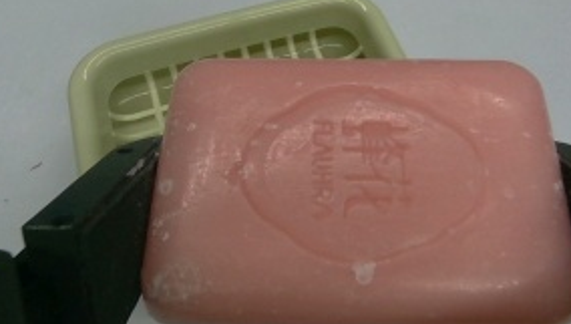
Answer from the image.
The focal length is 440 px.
is the pink soap bar seen at [360, 196] closer than 10 cm to the camera
(Y/N)
Y

Give me the depth of the pale green soap dish seen at [222, 35].
16.8 cm

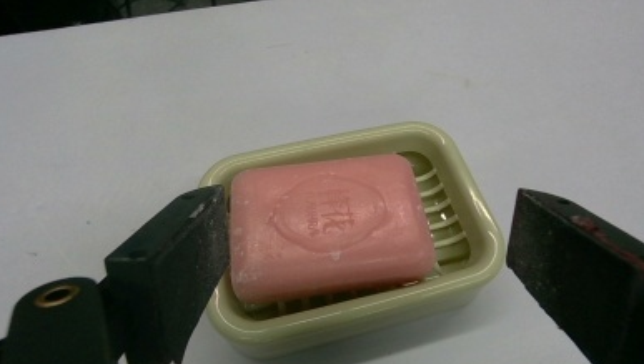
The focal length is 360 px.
is the pink soap bar seen at [330, 225] closer than 30 cm to the camera
(Y/N)
Y

Give me the depth of point [396, 112].
22.4 cm

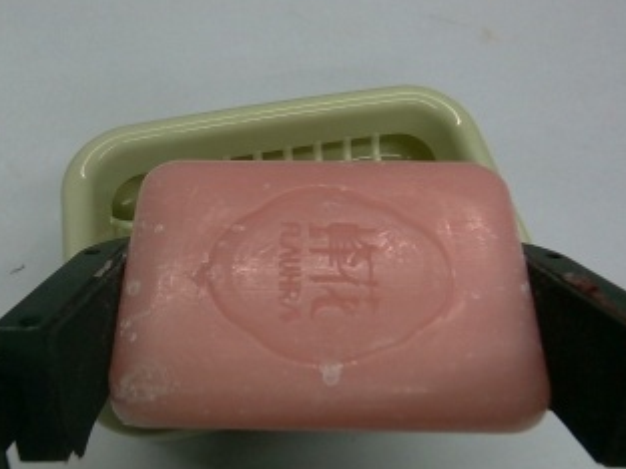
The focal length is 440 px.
is the pale green soap dish seen at [267, 125] closer than 6 cm to the camera
(Y/N)
N

Give me the depth of point [470, 401].
6.8 cm

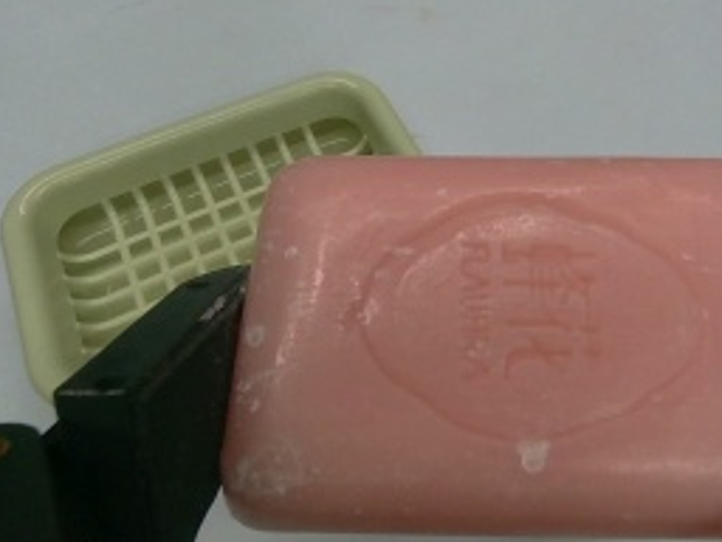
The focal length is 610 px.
is the dish seen at [162, 227] closer than 10 cm to the camera
(Y/N)
N

Give me the depth of point [689, 278].
6.9 cm

